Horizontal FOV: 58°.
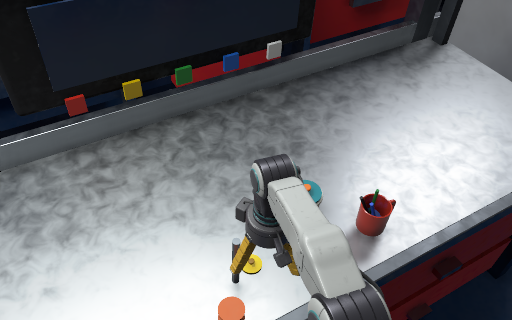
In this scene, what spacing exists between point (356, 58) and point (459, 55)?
48.7 cm

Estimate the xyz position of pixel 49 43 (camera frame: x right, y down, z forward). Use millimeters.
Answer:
(-565, -319, 1267)

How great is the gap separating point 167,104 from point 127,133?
0.570 ft

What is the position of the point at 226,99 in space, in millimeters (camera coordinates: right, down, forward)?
(-113, -233, 1782)

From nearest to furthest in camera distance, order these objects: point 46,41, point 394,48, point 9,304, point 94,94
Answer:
point 9,304
point 46,41
point 94,94
point 394,48

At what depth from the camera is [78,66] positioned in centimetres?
135.4

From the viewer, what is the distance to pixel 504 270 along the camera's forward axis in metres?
2.23

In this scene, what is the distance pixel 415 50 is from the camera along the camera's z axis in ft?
6.92

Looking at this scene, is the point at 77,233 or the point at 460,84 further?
the point at 460,84

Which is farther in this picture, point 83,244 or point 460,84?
point 460,84

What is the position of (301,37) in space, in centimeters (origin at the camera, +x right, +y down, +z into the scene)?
(17.7, -47.7, 180.2)

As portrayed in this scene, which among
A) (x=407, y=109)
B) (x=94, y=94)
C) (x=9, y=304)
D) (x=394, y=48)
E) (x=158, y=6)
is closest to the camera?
(x=9, y=304)

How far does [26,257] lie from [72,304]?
210 mm

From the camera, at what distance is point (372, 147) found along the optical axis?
163.6cm

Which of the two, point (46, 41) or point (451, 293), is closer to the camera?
point (46, 41)

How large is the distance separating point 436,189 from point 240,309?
77.5 cm

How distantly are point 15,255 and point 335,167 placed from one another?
39.31 inches

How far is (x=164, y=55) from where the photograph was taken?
1479 mm

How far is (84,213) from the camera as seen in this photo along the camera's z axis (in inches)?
54.28

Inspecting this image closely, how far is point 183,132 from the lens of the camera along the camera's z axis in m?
1.65

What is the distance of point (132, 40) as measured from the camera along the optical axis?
4.555 ft

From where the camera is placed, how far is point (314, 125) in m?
1.71

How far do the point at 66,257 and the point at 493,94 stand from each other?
1.70m
